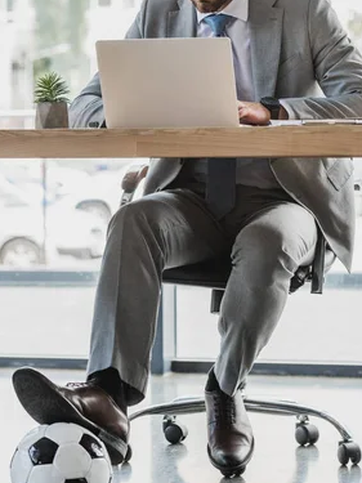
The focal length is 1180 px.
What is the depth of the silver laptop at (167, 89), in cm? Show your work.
Opposite edges: (99, 84), (235, 81)
True size ≈ 26.9 cm
Size in pixels = √((235 − 99)² + (84 − 81)²) = 136 px
Depth = focal length × true size ÷ size in pixels = 1180 × 26.9 ÷ 136 = 233.4 cm
